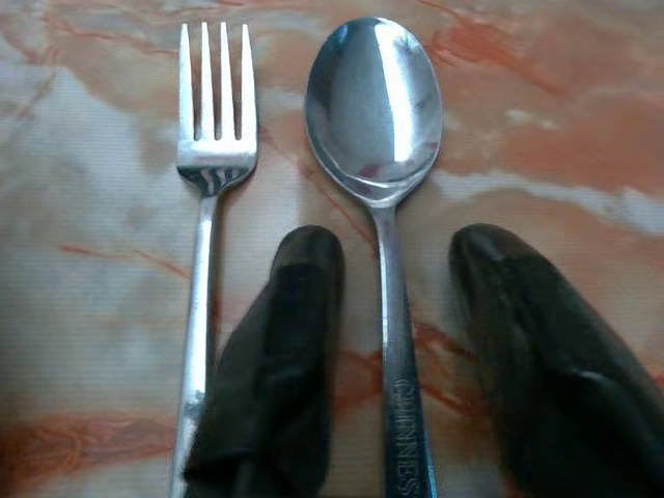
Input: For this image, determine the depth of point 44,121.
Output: 5.1 inches
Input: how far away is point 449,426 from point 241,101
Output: 4.4 inches
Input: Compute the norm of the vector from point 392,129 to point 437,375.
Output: 2.8 inches
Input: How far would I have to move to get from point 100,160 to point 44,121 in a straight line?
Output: 1.0 inches
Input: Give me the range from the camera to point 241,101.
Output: 5.2 inches
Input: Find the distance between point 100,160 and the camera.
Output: 4.8 inches
